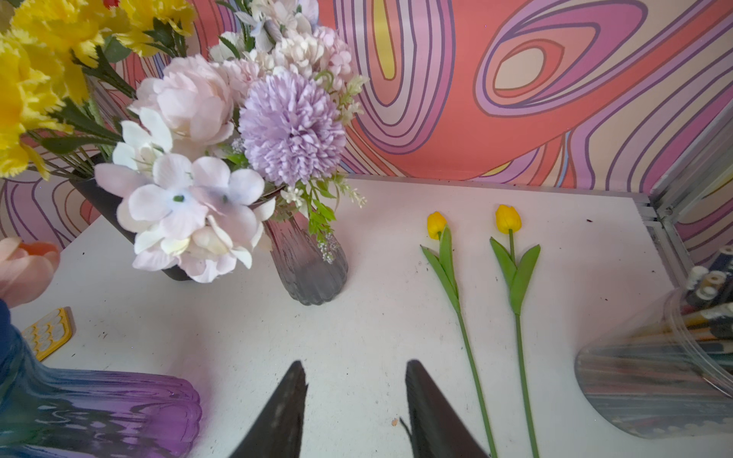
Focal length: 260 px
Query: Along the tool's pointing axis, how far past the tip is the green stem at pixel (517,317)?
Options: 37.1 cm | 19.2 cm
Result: 19.2 cm
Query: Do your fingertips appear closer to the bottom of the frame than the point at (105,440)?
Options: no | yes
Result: no
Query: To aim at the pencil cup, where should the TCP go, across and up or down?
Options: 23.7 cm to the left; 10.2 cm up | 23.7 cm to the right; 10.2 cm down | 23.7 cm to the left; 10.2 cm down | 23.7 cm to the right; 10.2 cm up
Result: 23.7 cm to the right; 10.2 cm down
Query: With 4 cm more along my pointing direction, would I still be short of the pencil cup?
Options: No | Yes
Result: Yes
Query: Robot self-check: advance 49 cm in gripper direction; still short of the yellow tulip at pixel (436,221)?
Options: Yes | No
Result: No
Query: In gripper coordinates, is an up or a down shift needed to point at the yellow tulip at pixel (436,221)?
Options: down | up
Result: down
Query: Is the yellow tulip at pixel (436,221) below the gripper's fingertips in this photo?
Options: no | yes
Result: no
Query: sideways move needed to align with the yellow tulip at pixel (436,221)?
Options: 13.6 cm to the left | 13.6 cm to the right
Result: 13.6 cm to the right
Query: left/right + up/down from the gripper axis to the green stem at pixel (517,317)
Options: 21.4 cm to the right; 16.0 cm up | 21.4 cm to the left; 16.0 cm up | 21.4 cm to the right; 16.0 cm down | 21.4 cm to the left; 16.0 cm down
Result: 21.4 cm to the right; 16.0 cm down
